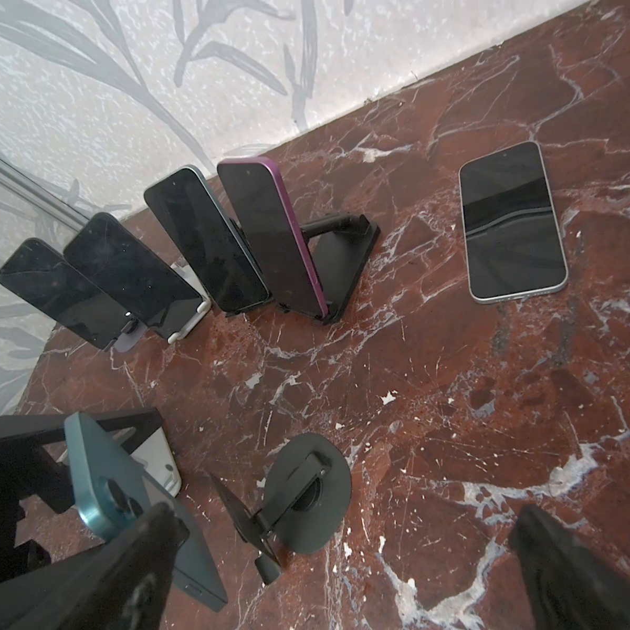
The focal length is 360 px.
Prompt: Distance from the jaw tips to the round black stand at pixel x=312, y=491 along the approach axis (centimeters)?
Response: About 14.1 centimeters, forward only.

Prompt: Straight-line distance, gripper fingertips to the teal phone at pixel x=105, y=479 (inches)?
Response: approx 3.9 inches

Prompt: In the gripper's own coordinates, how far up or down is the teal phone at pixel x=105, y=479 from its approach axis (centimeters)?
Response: The gripper's vertical error to the teal phone at pixel x=105, y=479, expressed in its own frame, is 2.5 centimeters down.

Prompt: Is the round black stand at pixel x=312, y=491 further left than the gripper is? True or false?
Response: true

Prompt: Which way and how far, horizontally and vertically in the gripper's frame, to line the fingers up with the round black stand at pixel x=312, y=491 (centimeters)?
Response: It's 2.0 centimeters left and 16.5 centimeters down in the gripper's frame.

